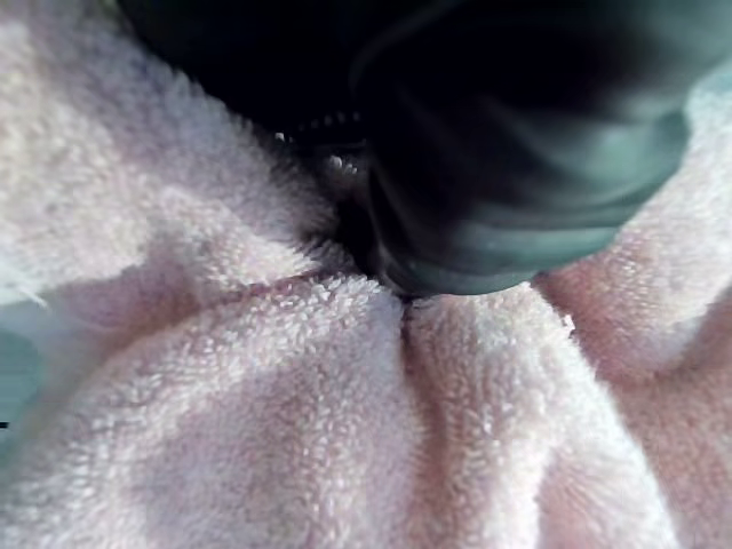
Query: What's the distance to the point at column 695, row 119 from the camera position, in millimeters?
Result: 71 millimeters
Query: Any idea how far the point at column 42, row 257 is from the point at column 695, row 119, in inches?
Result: 5.7 inches
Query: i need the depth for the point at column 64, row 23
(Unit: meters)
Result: 0.072 meters
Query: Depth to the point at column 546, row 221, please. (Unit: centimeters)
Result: 6.2 centimeters
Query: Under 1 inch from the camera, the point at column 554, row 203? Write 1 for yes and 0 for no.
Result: 0
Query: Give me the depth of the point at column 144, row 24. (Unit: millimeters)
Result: 75 millimeters
